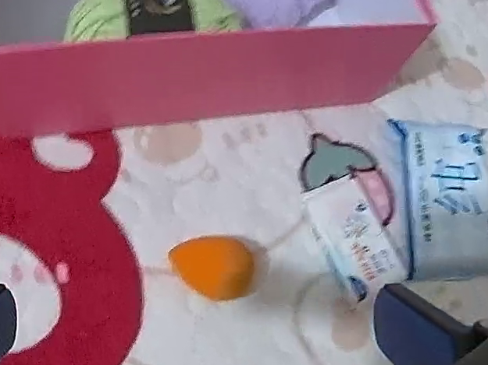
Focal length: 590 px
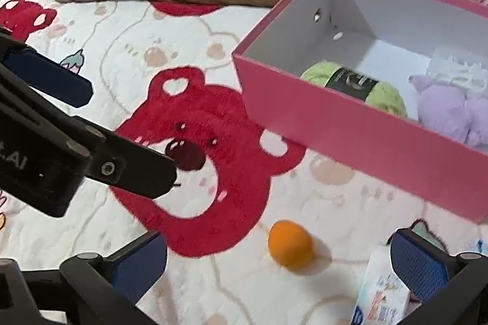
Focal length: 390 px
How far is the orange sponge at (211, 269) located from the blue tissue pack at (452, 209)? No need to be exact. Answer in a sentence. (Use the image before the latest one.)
It's about 19 cm.
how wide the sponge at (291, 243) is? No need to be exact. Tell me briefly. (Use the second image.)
About 5 cm across.
